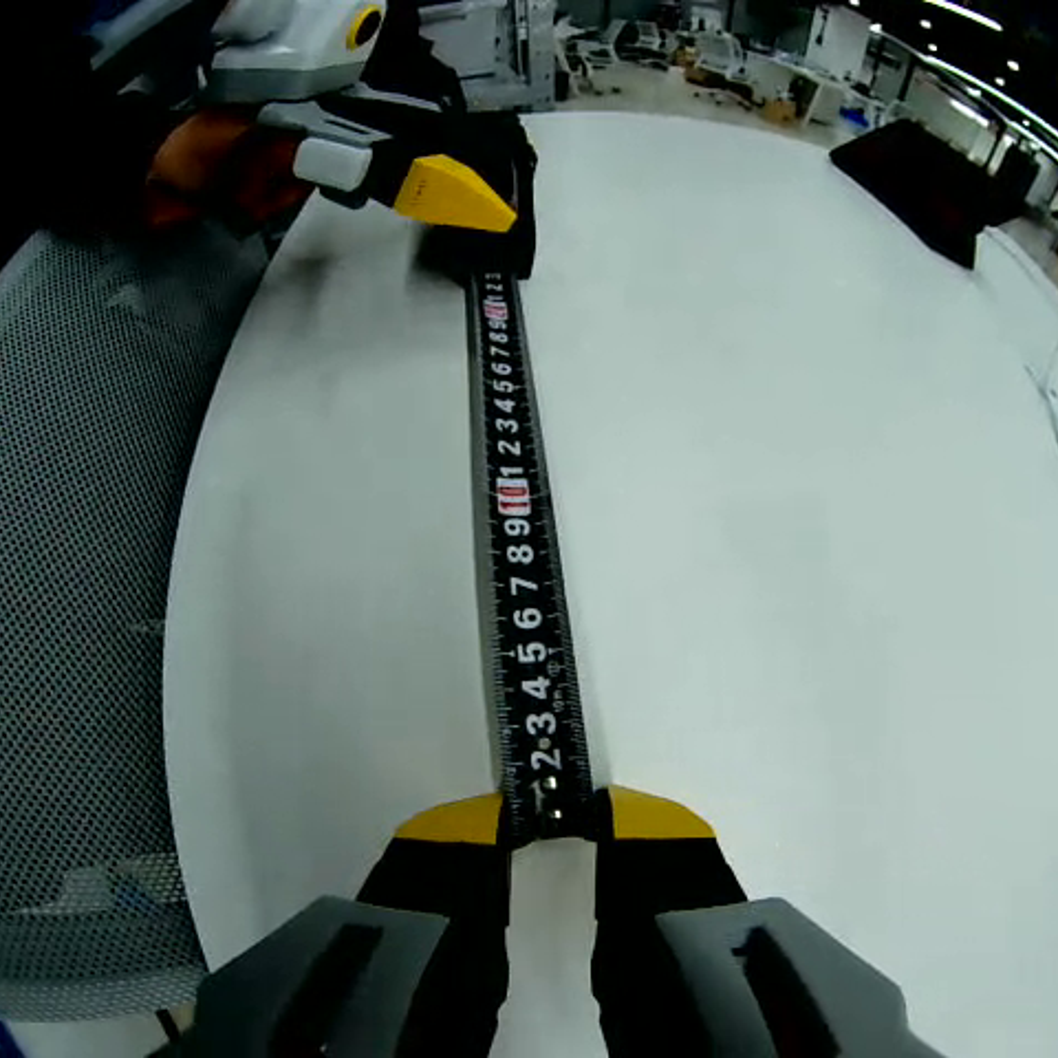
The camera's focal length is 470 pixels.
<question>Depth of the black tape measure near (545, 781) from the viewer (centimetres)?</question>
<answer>roughly 10.7 centimetres</answer>
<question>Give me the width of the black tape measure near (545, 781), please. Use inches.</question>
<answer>roughly 0.9 inches</answer>
